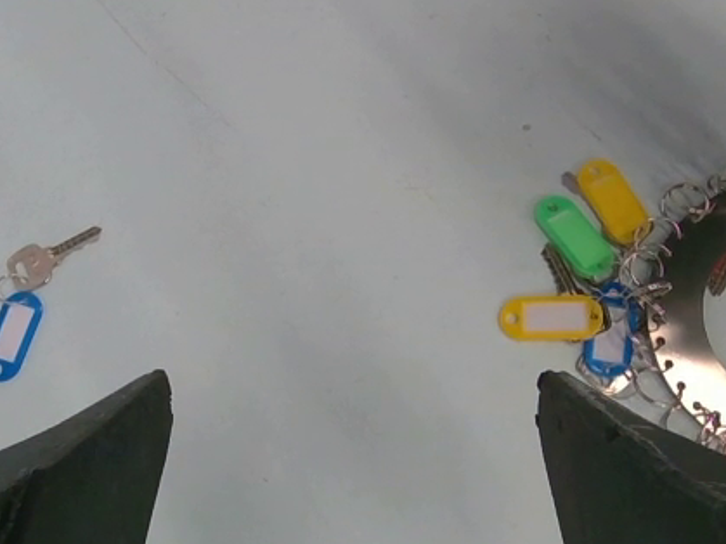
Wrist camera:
Question: If tape were laid horizontally from the left edge of the picture, which would it reach using less tape, the green tag at pixel 558,217 or the small key at pixel 32,264?
Answer: The small key

Question: Reading the photo row by row from the top, which of the yellow-tagged key at pixel 602,182 or the blue-tagged key at pixel 19,312 would you reach first?
Answer: The yellow-tagged key

Question: When shrinking the frame from the left edge only, which survives the crop longest, the green tag at pixel 558,217 or the small key at pixel 32,264?
Answer: The green tag

